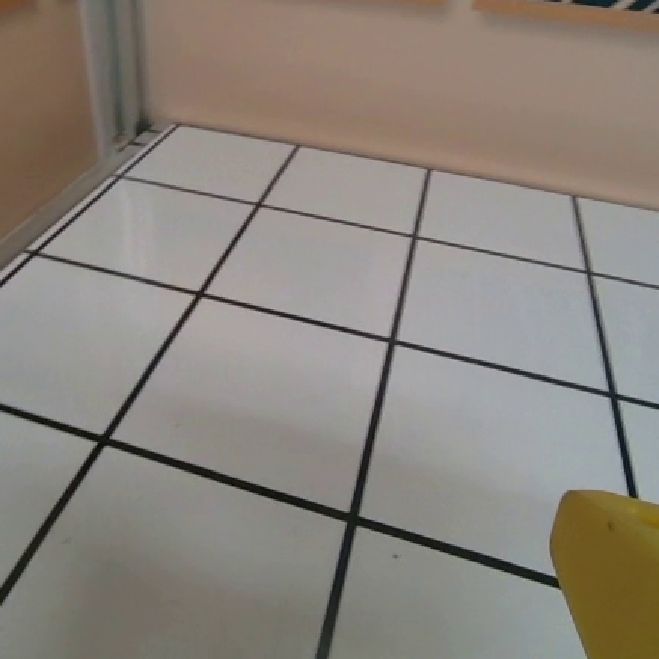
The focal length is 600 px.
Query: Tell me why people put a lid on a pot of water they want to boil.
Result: A lid traps heat, so the water boils faster.
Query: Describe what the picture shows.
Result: A white tiled surface with dark grout lines meets peach-coloured walls, with part of a yellow object at the lower right.
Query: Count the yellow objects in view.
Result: One
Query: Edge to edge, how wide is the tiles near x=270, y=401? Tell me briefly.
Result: It measures about 95 millimeters.
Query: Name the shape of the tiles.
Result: Square
